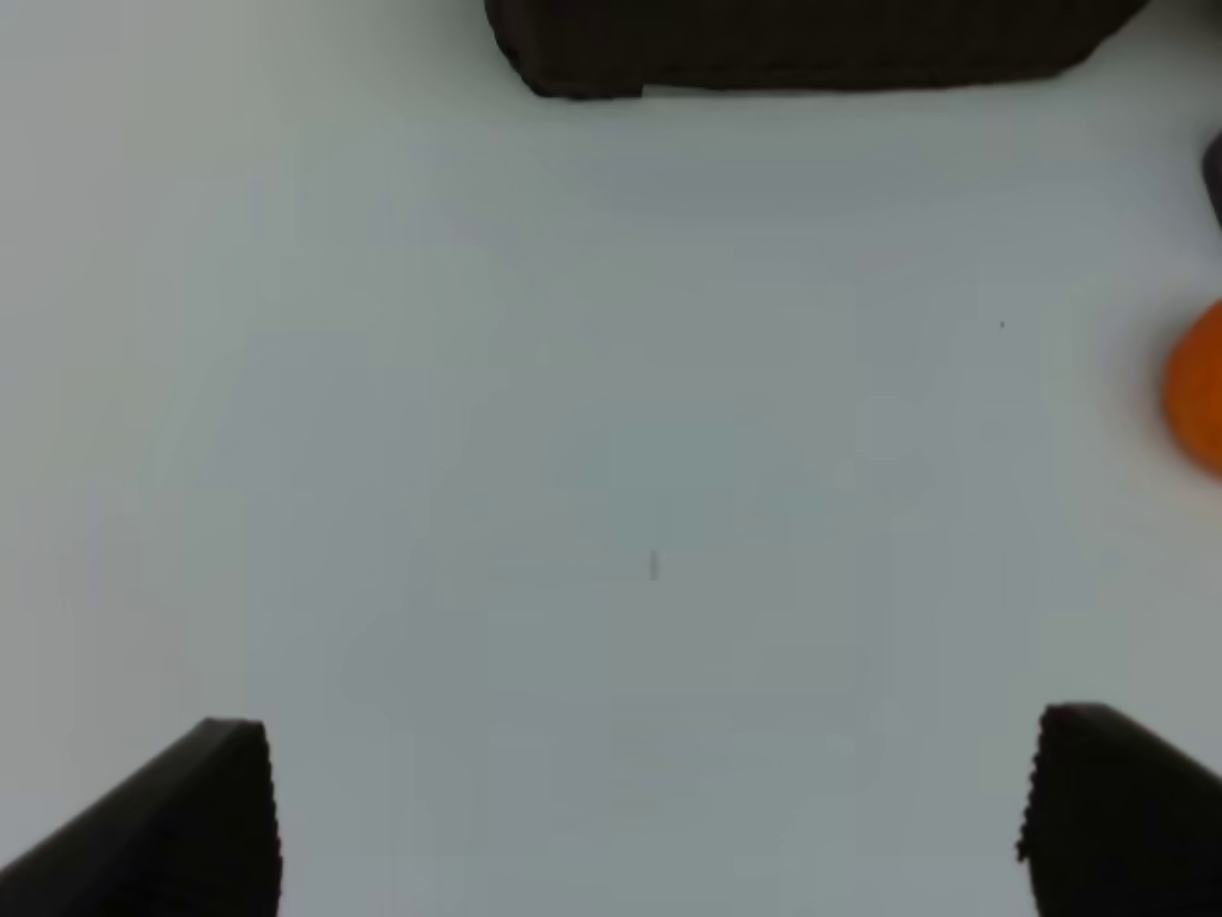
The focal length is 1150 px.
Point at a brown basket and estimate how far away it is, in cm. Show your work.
Position in the image: (802, 44)
Edges: (501, 50), (1093, 50)
Size in the image = 1093 - 501 = 592 px
True size ≈ 23.5 cm
Depth = focal length × true size / size in the image = 1150 × 23.5 / 592 = 45.7 cm
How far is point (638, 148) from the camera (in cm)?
46.8
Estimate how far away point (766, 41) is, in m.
0.44
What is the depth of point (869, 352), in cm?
44.8
